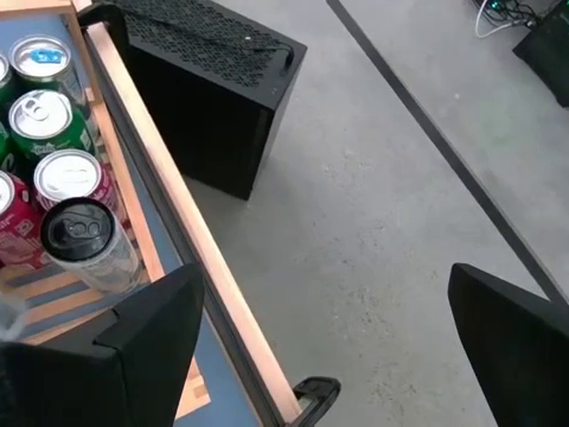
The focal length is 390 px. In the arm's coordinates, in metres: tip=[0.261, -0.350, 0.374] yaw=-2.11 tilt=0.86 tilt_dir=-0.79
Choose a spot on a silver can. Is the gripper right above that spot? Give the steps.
Silver can: at (42, 61)
Going straight down, the gripper lands at: (215, 375)
Error right in the image ≈ -0.201 m
Error up in the image ≈ 0.263 m
Image right, in the arm's axes = (cos(yaw), sin(yaw)) = (cos(-2.11), sin(-2.11)) = (-0.513, -0.858)
Image up, in the arm's axes = (-sin(yaw), cos(yaw)) = (0.858, -0.513)
Move = error right × image right + error up × image up = -0.201 × (-0.513, -0.858) + 0.263 × (0.858, -0.513) = (0.329, 0.038) m
Target = tip + move = (0.261, -0.350) + (0.329, 0.038) = (0.590, -0.312) m
Distance to move = √(0.329² + 0.038²) = 0.331 m
Lined up (within 0.02 m)? 0.331 ≥ 0.02, so no
